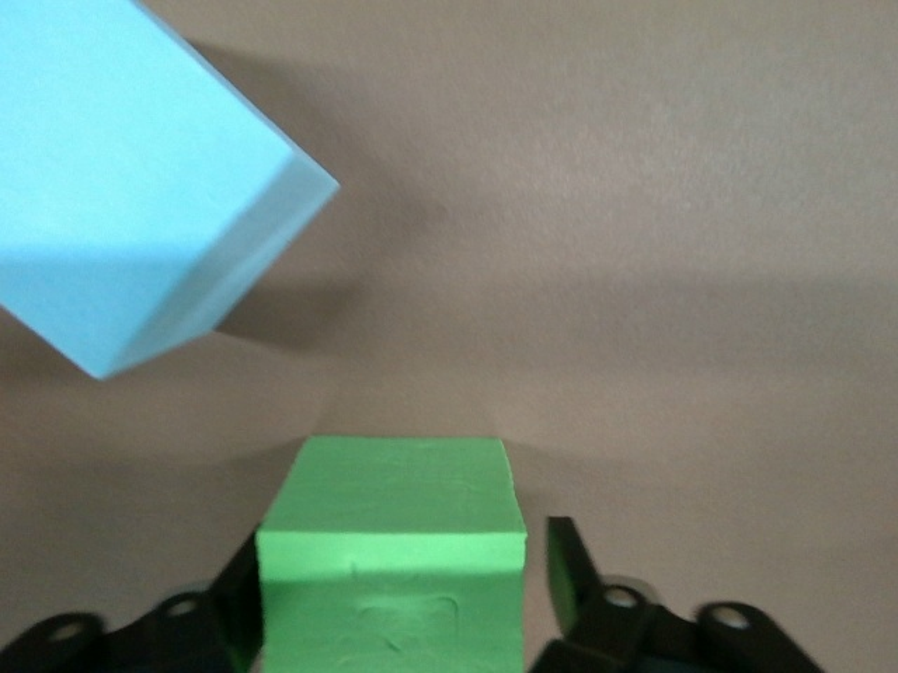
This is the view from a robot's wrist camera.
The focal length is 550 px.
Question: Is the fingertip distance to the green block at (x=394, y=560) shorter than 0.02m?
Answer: no

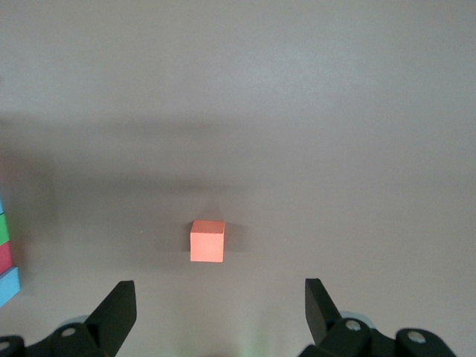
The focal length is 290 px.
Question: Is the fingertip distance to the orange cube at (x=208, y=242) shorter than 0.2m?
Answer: no

